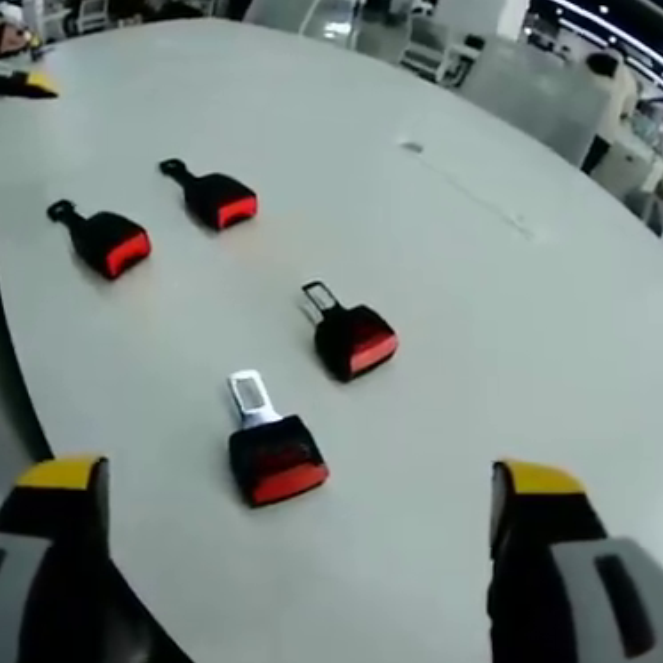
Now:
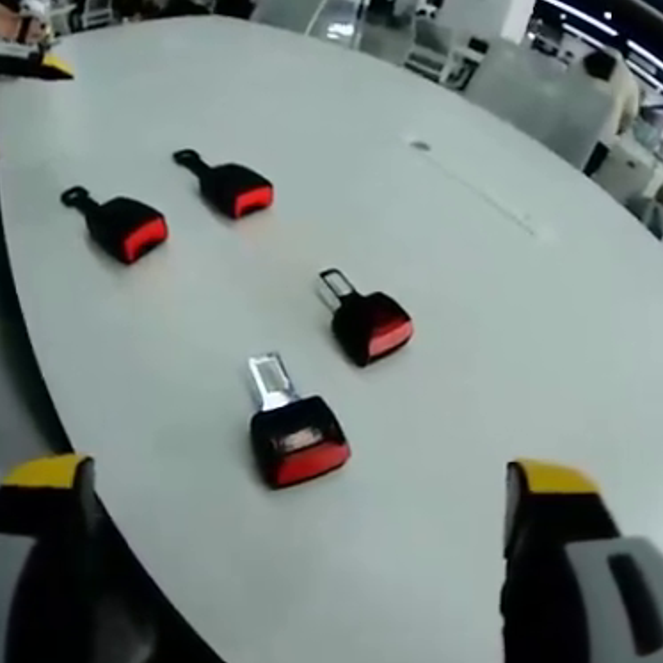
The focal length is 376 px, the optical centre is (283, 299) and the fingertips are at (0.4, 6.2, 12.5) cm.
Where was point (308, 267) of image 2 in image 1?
[292, 279]
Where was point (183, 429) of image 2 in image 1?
[164, 447]
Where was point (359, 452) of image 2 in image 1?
[338, 471]
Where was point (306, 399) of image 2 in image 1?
[284, 418]
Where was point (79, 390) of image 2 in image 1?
[65, 406]
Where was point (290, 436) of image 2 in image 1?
[268, 456]
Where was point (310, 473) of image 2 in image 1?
[288, 492]
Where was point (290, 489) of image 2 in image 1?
[269, 508]
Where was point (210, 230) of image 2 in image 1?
[195, 242]
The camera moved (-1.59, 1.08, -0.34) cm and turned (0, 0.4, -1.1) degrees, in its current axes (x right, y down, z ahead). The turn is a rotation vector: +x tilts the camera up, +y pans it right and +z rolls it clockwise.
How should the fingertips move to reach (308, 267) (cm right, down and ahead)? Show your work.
In image 1: (292, 279)
Lens distortion: small
Without the rotation = (292, 279) rotated by (0, -0.4, 1.1) degrees = (290, 279)
Disparity in x = 290 − 308 = -18 px
Pixels from centre = 290 − 283 = 7 px
Depth = (focal length × move right − pixels from centre × move ahead) ÷ disparity = (376 × (-1.59) − 7 × (-0.34)) ÷ (-18) = (-597.84 − (-2.38)) ÷ (-18) = -595.46 ÷ (-18) = 33.1 cm
Right of the camera = (x − centre x) × depth ÷ focal length = (308 − 283) × 33.1 ÷ 376 = 2.2 cm
Down from the camera = (y − centre y) × depth ÷ focal length = (267 − 299) × 33.1 ÷ 376 = -2.8 cm
From the fingertips = (right, down, depth) − fingertips = (2.2, -2.8, 33.1) − (0.4, 6.2, 12.5) = (1.8, -9.0, 20.6) cm
Is that point where the fingertips would close? no
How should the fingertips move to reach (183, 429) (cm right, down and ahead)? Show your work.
In image 1: (164, 447)
Lens distortion: too large to triangulate
Depth ≈ 21.8 cm
Right of the camera ≈ -6.2 cm
Down from the camera ≈ 8.1 cm
From the fingertips = (right, down, depth) − fingertips = (-6.2, 8.1, 21.8) − (0.4, 6.2, 12.5) = (-6.6, 1.9, 9.3) cm
Is that point where the fingertips would close? no
